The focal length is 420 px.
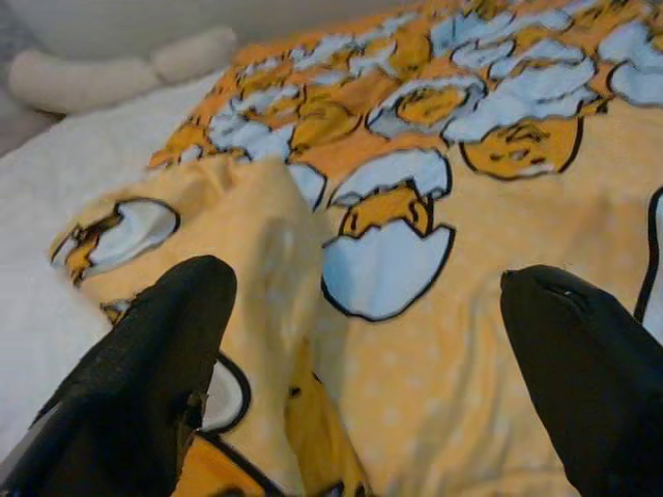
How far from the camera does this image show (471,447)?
0.259 m

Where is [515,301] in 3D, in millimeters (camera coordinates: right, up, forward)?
(42, -12, 97)

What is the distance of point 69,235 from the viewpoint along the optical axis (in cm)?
52.3

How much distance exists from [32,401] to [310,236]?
33.1 cm

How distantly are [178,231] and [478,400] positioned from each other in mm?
374

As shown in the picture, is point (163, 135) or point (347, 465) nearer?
point (347, 465)

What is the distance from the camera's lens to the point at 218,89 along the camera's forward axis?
1.060 m

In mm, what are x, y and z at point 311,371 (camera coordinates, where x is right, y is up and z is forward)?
(-17, -90, 308)

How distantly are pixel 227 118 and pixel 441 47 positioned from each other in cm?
43.9

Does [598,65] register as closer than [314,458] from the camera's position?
No

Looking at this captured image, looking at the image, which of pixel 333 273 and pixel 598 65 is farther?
pixel 598 65

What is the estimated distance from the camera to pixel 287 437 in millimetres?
254

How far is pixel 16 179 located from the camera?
102.8 cm

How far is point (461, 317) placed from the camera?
1.040 feet

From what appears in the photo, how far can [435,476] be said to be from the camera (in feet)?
0.844

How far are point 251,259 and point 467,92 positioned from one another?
0.461 metres

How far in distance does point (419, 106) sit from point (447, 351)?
43.4 centimetres

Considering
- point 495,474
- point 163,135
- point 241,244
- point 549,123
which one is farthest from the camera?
point 163,135

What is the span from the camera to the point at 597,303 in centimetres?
7.5

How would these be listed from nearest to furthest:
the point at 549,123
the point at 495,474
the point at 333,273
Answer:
1. the point at 495,474
2. the point at 333,273
3. the point at 549,123

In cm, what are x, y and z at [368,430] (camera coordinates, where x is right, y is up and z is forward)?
(2.3, -12.4, 28.4)

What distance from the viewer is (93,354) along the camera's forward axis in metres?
0.063

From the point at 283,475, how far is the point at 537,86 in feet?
1.819
